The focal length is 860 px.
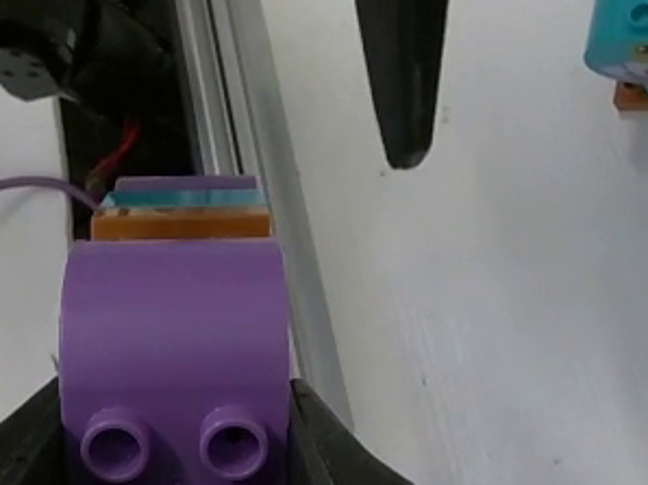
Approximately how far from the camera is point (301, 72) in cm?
47.1

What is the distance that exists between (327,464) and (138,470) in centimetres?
2.8

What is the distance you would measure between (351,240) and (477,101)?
8.8 cm

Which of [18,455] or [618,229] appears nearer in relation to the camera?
[18,455]

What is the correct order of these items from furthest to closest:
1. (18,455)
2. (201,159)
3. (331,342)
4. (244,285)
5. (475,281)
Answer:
(201,159) → (331,342) → (475,281) → (244,285) → (18,455)

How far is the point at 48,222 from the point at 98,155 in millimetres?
61

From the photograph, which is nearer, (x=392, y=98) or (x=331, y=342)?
(x=392, y=98)

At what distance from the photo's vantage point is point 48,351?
0.524 metres

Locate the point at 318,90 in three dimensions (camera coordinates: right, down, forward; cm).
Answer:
(-0.4, -8.0, 46.1)

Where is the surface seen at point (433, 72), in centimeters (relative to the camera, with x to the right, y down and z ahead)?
(1.8, -2.8, 14.9)

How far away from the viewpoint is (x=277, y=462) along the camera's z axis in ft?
0.382

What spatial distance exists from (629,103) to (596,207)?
44 millimetres

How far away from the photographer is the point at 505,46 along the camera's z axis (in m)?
0.409

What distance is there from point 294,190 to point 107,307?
1.114ft

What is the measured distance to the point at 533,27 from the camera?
40.4cm

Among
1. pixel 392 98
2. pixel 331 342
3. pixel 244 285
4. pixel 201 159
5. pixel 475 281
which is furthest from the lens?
pixel 201 159

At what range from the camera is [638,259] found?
354 millimetres

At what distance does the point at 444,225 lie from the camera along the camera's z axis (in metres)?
0.401

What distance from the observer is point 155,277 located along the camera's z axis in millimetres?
119

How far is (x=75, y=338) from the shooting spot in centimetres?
11.3

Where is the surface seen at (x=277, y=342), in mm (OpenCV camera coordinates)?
(-7, 14, 116)

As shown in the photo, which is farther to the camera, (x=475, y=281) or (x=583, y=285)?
(x=475, y=281)

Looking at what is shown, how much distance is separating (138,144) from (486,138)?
21.5 cm
